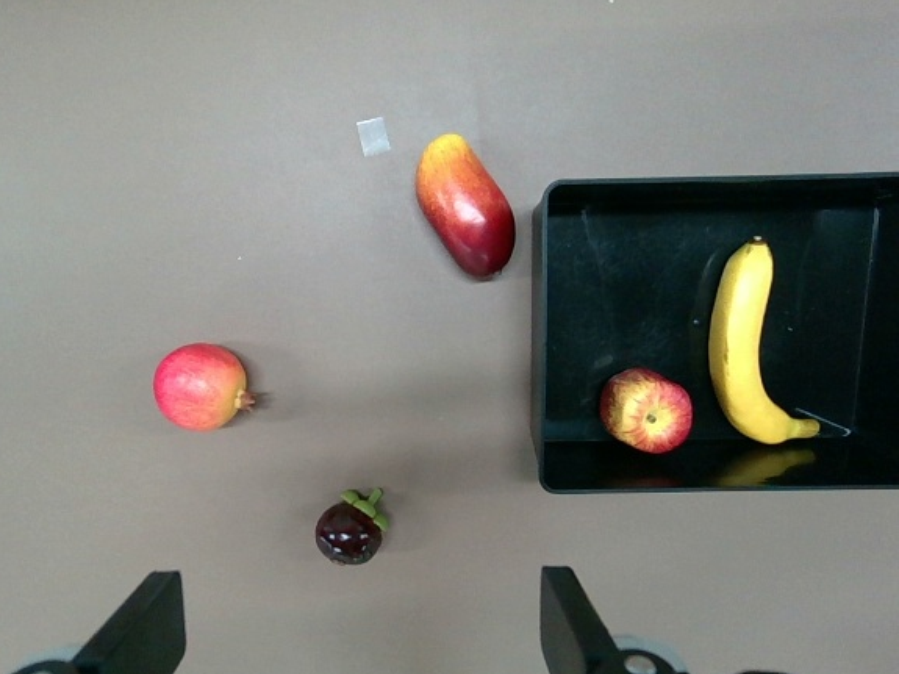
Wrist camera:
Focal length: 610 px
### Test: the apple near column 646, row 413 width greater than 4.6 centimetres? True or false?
True

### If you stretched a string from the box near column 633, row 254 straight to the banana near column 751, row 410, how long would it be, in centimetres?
17.0 centimetres

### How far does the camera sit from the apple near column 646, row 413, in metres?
0.502 metres

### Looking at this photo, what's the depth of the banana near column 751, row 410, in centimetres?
52.4 centimetres

